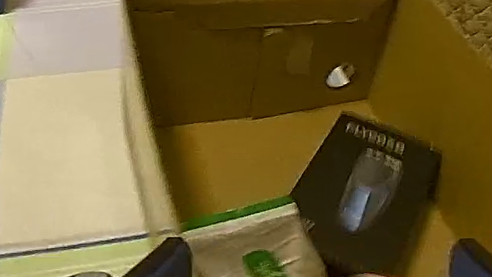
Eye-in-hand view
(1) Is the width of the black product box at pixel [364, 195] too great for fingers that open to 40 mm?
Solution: yep
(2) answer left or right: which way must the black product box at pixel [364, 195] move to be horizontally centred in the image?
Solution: left
